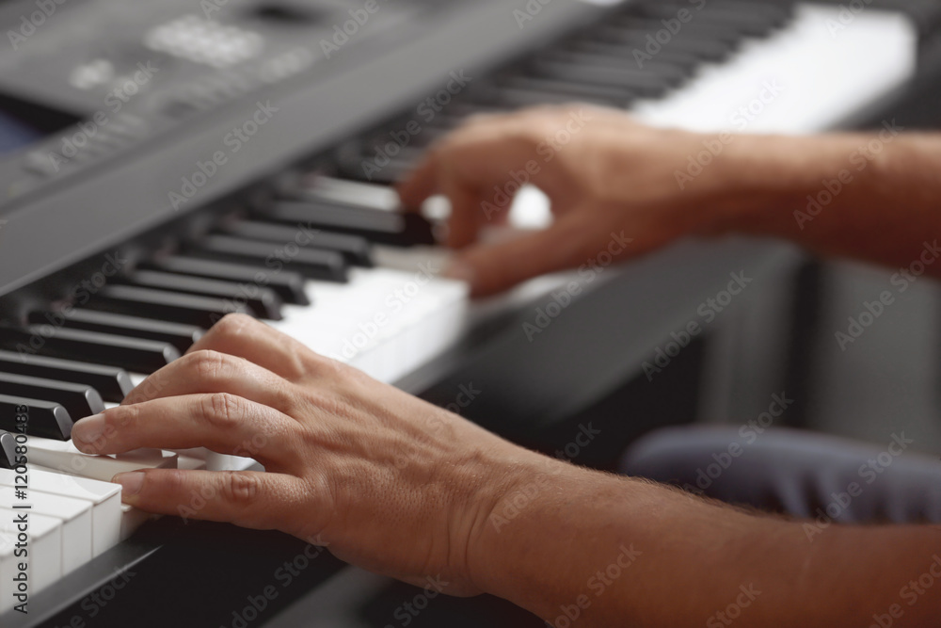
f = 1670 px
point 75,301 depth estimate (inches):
30.6
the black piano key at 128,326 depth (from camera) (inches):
29.8
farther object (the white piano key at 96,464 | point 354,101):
point 354,101
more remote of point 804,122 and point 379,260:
point 804,122
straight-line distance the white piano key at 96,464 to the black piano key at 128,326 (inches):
4.6
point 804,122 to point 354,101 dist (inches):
12.5
